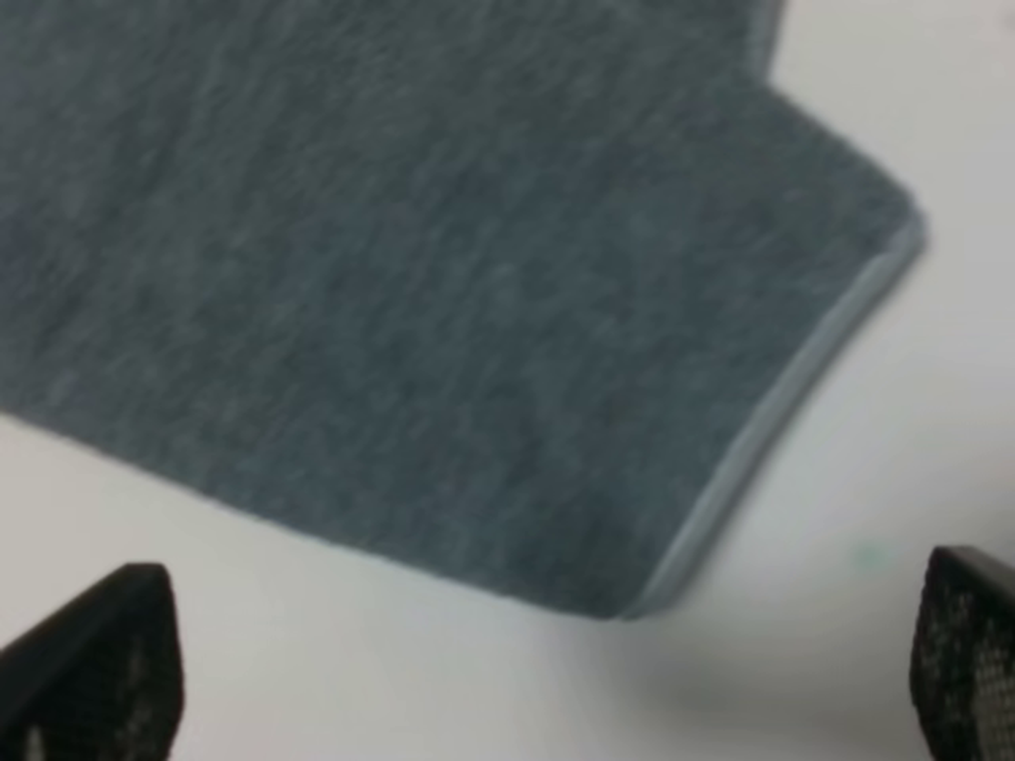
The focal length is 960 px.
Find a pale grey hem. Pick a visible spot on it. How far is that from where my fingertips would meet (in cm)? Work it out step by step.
Where the fingertips would meet: at (531, 622), depth: about 12.0 cm
Pale grey hem: at (692, 543), depth: about 26.5 cm
Ahead = object depth - fingertip depth = 26.5 - 12.0 = 14.5 cm
Right of the fingertips: about 4.7 cm
Down from the fingertips: about 1.4 cm
Distance = sqrt(ahead^2 + right^2 + down^2) = sqrt(14.5^2 + 4.7^2 + 1.4^2) = 15.3 cm
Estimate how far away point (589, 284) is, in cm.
25.6
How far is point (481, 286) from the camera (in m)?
0.26
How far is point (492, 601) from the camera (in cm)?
28.7
